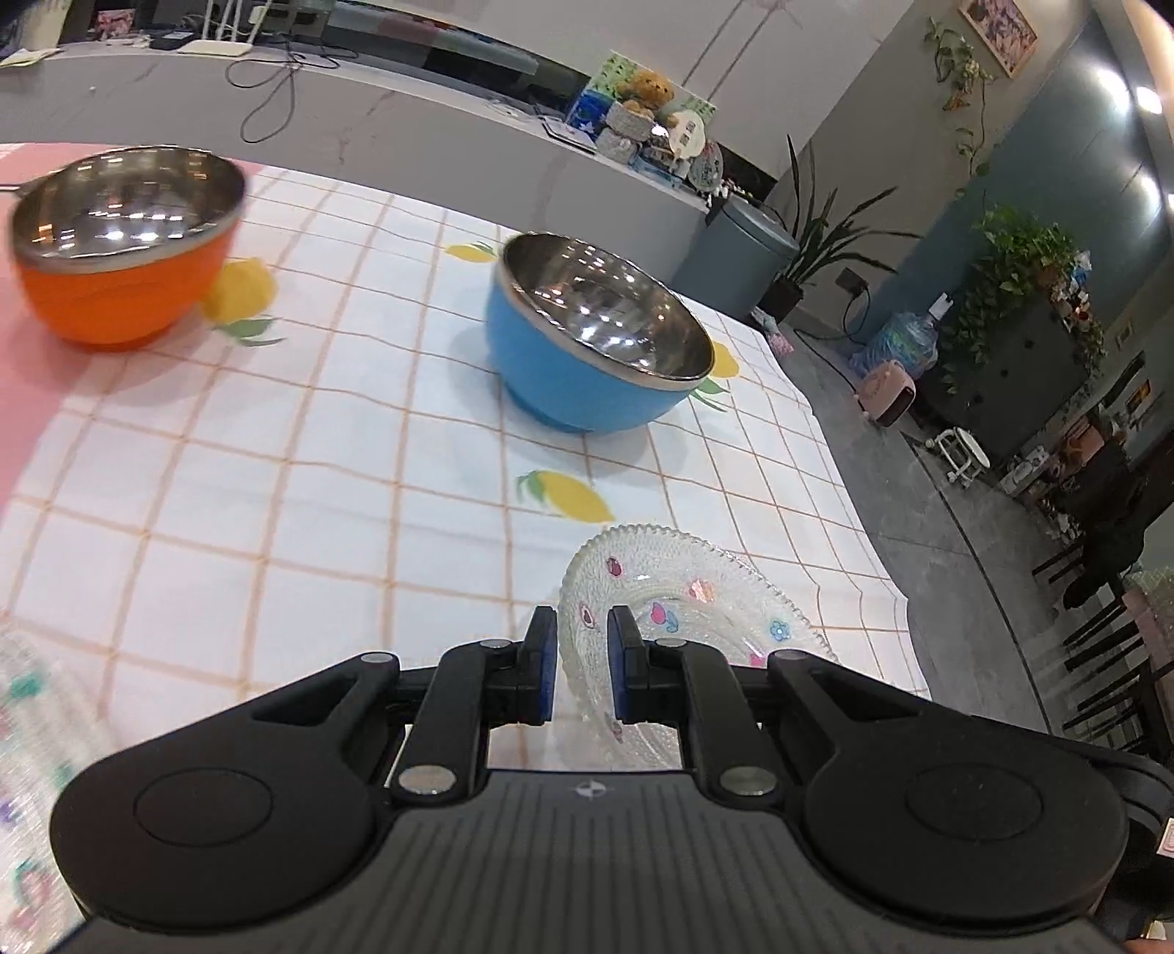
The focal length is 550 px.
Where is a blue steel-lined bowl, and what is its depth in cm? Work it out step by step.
Pixel: (588, 369)
Endpoints: (495, 278), (674, 404)
Apparent size = √((674 − 495)² + (404 − 278)²) = 219 px
True size ≈ 10.5 cm
Depth = focal length × true size / apparent size = 550 × 10.5 / 219 = 26.4 cm
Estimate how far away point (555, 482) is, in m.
0.274
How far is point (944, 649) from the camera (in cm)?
117.9
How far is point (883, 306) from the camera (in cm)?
211.1
